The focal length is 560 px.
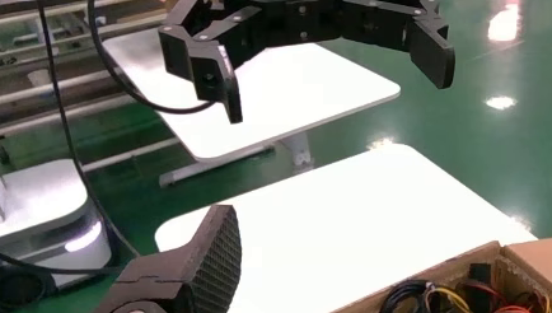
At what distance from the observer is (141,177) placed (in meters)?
2.174

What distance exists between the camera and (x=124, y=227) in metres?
1.911

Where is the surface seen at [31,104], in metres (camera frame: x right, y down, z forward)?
(-0.784, -0.163, 2.004)

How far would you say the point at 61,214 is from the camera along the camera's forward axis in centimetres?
159.6

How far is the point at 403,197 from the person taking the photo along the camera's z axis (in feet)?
3.092

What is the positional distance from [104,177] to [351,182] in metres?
1.409

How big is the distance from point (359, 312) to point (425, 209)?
18.51 inches

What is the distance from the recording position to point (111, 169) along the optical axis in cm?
224.6

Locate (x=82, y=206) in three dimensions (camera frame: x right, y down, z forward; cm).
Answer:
(-51.5, 14.1, 162.5)

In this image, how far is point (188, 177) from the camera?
2.131m

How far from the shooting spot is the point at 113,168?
224.5 centimetres

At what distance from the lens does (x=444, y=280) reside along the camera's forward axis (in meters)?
0.486

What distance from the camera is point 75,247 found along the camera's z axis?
1657 mm

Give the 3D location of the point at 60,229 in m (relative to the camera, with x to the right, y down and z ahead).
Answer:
(-0.583, 0.207, 1.656)
